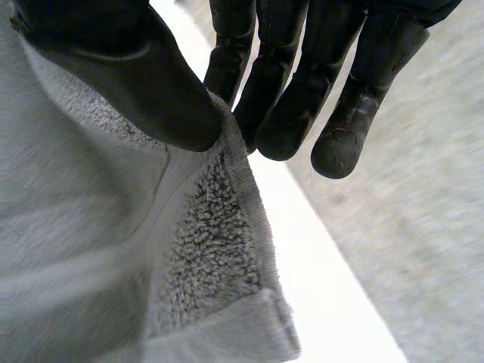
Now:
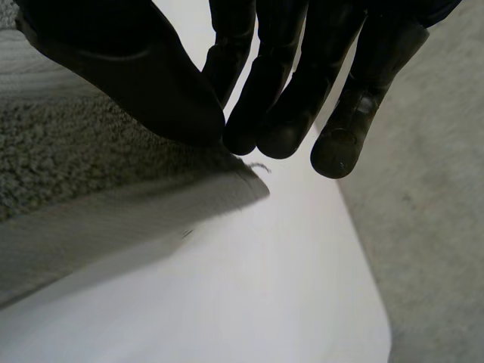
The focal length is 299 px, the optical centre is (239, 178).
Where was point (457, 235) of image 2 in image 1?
[455, 298]
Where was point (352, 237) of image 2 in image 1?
[368, 310]
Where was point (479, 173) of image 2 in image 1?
[455, 245]
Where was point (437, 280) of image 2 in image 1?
[451, 341]
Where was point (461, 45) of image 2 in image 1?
[412, 150]
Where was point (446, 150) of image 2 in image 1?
[425, 229]
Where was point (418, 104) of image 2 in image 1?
[393, 195]
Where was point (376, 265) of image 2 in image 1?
[396, 332]
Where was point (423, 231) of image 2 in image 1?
[426, 298]
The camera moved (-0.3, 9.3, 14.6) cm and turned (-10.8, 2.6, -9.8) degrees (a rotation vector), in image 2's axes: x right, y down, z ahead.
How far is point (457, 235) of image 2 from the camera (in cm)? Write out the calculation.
Same point in image 1: (455, 298)
Lens distortion: small
Corrected for the turn = (455, 298) rotated by (10.8, -2.6, 9.8) degrees = (406, 264)
Parallax in x = 406 - 457 = -51 px
Pixels from centre = 406 - 239 = 167 px
Depth = (focal length * move right - pixels from centre * move ahead) / parallax = (299 * (-0.3) - 167 * 14.6) / (-51) = (-89.7 - 2438.2) / (-51) = -2527.9 / (-51) = 49.6 cm
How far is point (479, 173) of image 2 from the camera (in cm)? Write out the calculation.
Same point in image 1: (455, 245)
Lens distortion: small
Corrected for the turn = (455, 245) rotated by (10.8, -2.6, 9.8) degrees = (419, 219)
Parallax in x = 419 - 479 = -60 px
Pixels from centre = 419 - 239 = 180 px
Depth = (focal length * move right - pixels from centre * move ahead) / parallax = (299 * (-0.3) - 180 * 14.6) / (-60) = (-89.7 - 2628) / (-60) = -2717.7 / (-60) = 45.3 cm
